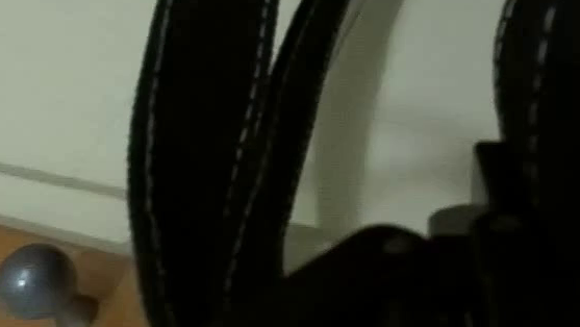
**Question:** The point at <362, 50> or the point at <402, 165>, farther from camera?
**Answer:** Between the point at <362, 50> and the point at <402, 165>, the object deeper in the scene is the point at <362, 50>.

**Question:** The point at <409, 162> or the point at <60, 70>, farther from camera?
**Answer:** Between the point at <409, 162> and the point at <60, 70>, the object deeper in the scene is the point at <60, 70>.

**Question:** The point at <402, 20> or the point at <13, 17>, farther from camera?
**Answer:** Between the point at <402, 20> and the point at <13, 17>, the object deeper in the scene is the point at <13, 17>.

**Question:** What's the 3D distance the point at <60, 70> to the point at <13, 17>? No need to be exact.
**Answer:** The point at <60, 70> and the point at <13, 17> sit about 0.06 m from each other.

**Question:** How far from the camera would you say the point at <93, 280> is? No need to be exact.
**Answer:** The z-distance from the camera to the point at <93, 280> is 0.23 m.

